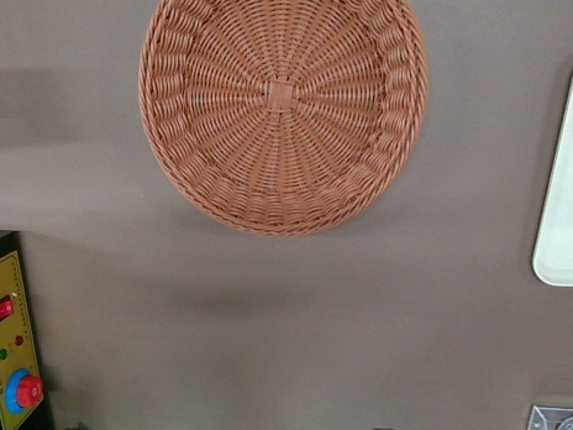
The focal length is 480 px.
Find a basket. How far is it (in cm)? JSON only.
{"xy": [284, 85], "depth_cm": 52.0}
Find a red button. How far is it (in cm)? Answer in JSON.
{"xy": [29, 388], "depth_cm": 63.1}
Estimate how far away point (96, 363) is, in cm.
69.0
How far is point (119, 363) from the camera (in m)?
0.687
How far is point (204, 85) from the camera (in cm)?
52.8
